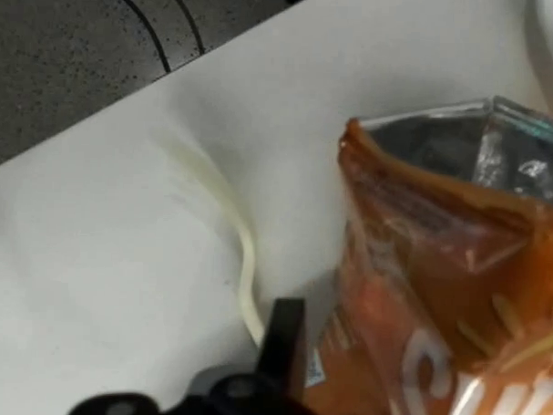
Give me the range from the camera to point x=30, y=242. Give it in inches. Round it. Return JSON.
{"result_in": 10}
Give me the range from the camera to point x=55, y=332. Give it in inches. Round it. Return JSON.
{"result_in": 10}
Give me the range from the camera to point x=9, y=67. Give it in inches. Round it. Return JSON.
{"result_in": 47}
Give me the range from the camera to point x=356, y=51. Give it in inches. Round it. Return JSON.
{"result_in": 9}
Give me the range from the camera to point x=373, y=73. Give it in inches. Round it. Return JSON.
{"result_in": 9}
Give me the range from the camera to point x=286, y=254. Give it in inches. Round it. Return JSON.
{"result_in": 9}
